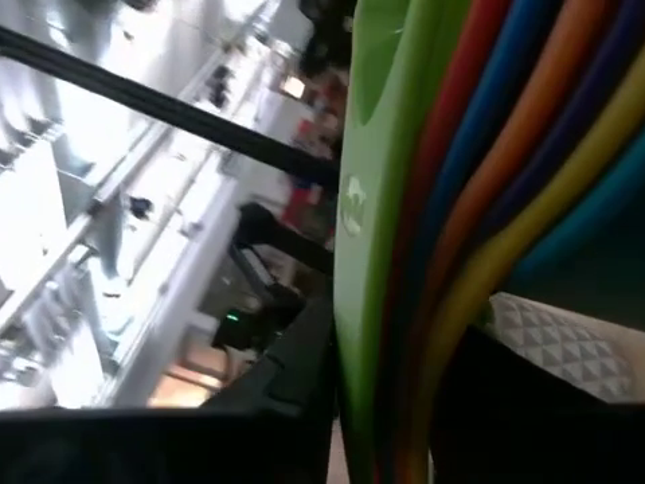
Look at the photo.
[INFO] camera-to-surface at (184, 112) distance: 0.71 m
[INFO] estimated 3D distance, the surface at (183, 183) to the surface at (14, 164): 1.32 m
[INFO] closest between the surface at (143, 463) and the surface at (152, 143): The surface at (143, 463)
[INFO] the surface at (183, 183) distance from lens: 4.13 m
